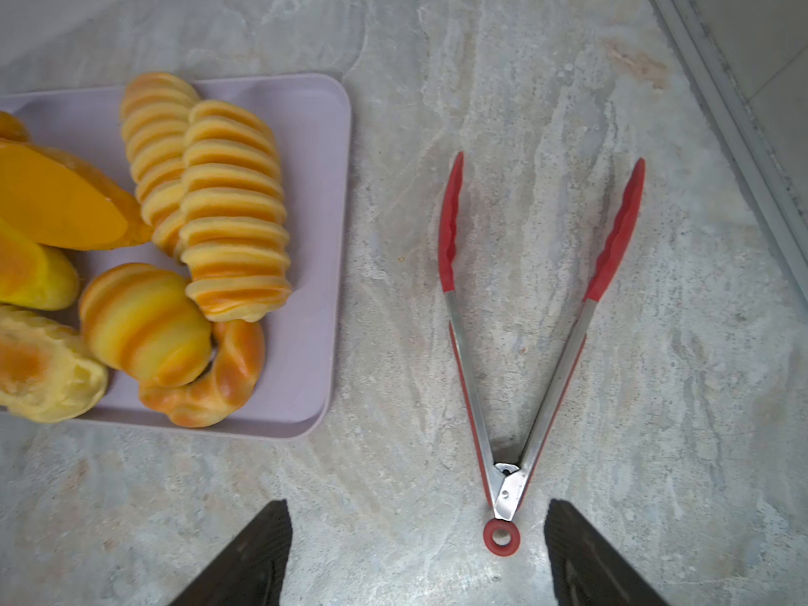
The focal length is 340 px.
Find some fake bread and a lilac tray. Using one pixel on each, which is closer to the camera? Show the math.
Fake bread: at (211, 210), depth ≈ 22.3 cm
Lilac tray: at (310, 263), depth ≈ 26.9 cm
Comparison: 22.3 < 26.9
Closer: fake bread
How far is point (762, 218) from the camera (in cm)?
23.0
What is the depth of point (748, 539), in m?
0.21
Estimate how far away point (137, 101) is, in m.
0.26
